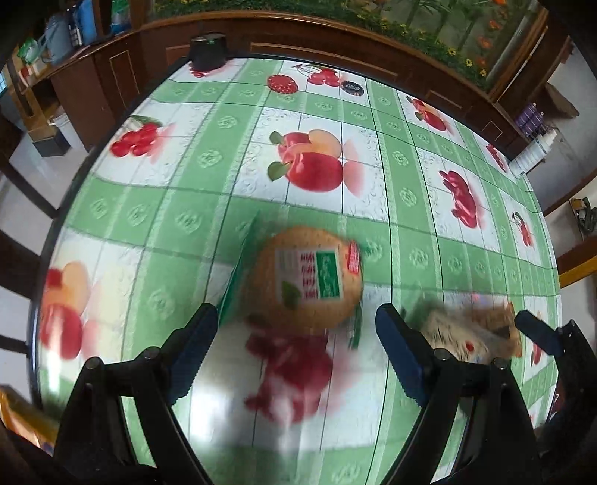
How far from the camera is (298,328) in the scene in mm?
136

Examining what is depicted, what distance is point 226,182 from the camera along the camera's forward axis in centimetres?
18.4

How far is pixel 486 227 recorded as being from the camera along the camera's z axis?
0.229 metres

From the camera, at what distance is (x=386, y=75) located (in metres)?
0.753

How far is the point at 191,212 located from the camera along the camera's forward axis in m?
0.169

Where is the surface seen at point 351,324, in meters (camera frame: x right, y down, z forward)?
(0.040, 0.056, 0.158)

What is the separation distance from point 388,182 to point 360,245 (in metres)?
0.083

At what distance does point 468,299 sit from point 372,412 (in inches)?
5.77

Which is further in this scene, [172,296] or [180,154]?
[180,154]

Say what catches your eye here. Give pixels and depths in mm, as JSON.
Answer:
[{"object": "round cracker pack", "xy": [306, 278], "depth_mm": 146}, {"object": "table", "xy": [178, 220], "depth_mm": 165}, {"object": "bench", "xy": [194, 186], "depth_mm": 178}]

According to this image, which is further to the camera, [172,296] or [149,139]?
[149,139]

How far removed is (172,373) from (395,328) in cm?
9.0

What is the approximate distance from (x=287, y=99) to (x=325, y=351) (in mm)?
277

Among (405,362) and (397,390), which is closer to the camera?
(405,362)

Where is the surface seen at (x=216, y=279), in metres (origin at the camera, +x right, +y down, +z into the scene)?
(-0.056, 0.023, 0.154)

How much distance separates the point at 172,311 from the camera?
0.140 meters

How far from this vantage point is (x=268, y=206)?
18.2cm

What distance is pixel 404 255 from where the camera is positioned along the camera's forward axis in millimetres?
187
